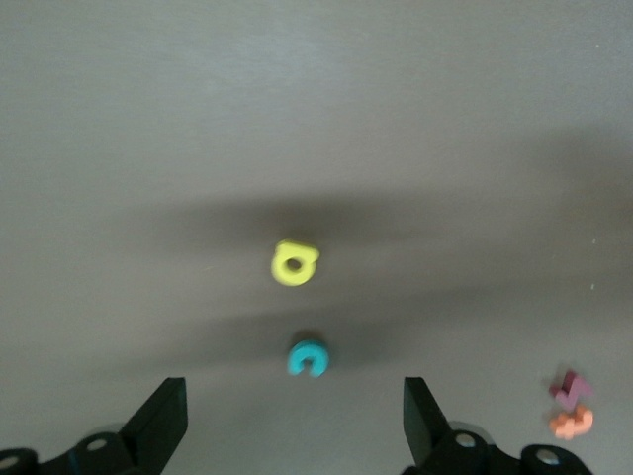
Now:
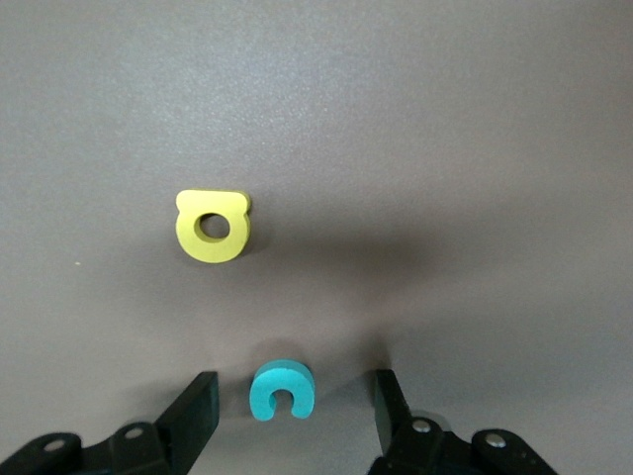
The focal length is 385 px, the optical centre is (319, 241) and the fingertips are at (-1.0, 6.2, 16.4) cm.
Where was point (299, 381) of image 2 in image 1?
[319, 356]
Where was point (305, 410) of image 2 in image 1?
[318, 372]
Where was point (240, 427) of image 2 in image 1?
[277, 377]
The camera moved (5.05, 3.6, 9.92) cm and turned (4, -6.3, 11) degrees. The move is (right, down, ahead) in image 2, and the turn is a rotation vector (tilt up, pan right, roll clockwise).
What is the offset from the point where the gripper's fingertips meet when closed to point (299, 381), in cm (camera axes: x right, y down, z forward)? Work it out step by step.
Same point in image 1: (319, 356)
Lens distortion: small
Without the rotation = (319, 356) rotated by (-4, 6.3, -11) degrees = (387, 381)
Parallax in x = 387 - 299 = 88 px
Pixels from centre = 387 - 319 = 68 px
Depth = (focal length * move right - pixels from centre * move ahead) / parallax = (385 * 5.05 - 68 * 9.92) / 88 = (1944.25 - 674.56) / 88 = 1269.69 / 88 = 14.4 cm
Right of the camera = (x - centre x) * depth / focal length = (299 - 319) * 14.4 / 385 = -0.7 cm
Down from the camera = (y - centre y) * depth / focal length = (381 - 241) * 14.4 / 385 = 5.2 cm
Offset = (right, down, depth) - fingertips = (-0.7, 5.2, 14.4) - (-1.0, 6.2, 16.4) = (0.3, -1.0, -2.0) cm
Between the fingers? maybe
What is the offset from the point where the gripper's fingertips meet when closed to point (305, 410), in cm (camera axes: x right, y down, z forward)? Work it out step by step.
Same point in image 1: (318, 372)
Lens distortion: small
Without the rotation = (318, 372) rotated by (-4, 6.3, -11) degrees = (389, 398)
Parallax in x = 389 - 305 = 84 px
Pixels from centre = 389 - 319 = 70 px
Depth = (focal length * move right - pixels from centre * move ahead) / parallax = (385 * 5.05 - 70 * 9.92) / 84 = (1944.25 - 694.4) / 84 = 1249.85 / 84 = 14.9 cm
Right of the camera = (x - centre x) * depth / focal length = (305 - 319) * 14.9 / 385 = -0.5 cm
Down from the camera = (y - centre y) * depth / focal length = (410 - 241) * 14.9 / 385 = 6.5 cm
Offset = (right, down, depth) - fingertips = (-0.5, 6.5, 14.9) - (-1.0, 6.2, 16.4) = (0.5, 0.3, -1.5) cm
Between the fingers? yes
